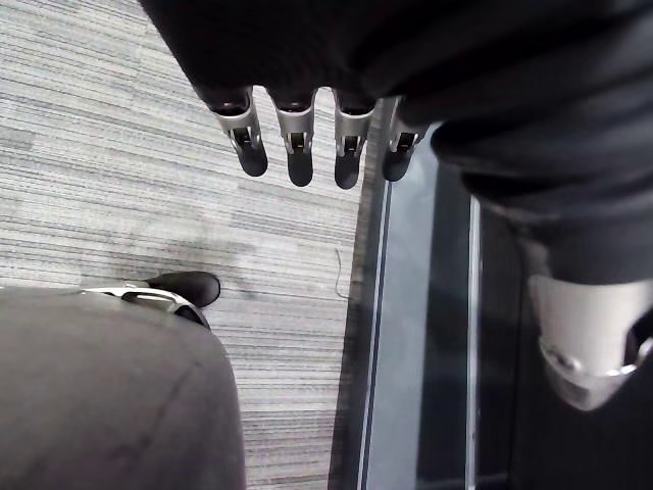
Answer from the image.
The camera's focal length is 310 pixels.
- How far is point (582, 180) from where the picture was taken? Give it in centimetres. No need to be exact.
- Approximately 6 centimetres.
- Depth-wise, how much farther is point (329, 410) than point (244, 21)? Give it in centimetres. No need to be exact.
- Approximately 55 centimetres.
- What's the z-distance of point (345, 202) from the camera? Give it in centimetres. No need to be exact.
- Approximately 64 centimetres.
